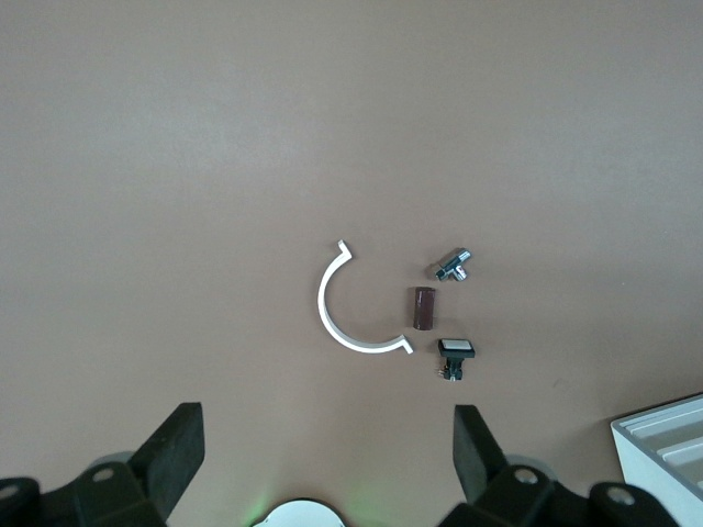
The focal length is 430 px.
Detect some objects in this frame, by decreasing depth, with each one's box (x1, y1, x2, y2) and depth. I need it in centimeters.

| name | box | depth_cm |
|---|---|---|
| white curved plastic piece | [317, 240, 413, 354] | 64.9 |
| dark brown cylinder | [413, 287, 435, 330] | 62.8 |
| white plastic tray | [611, 395, 703, 527] | 60.3 |

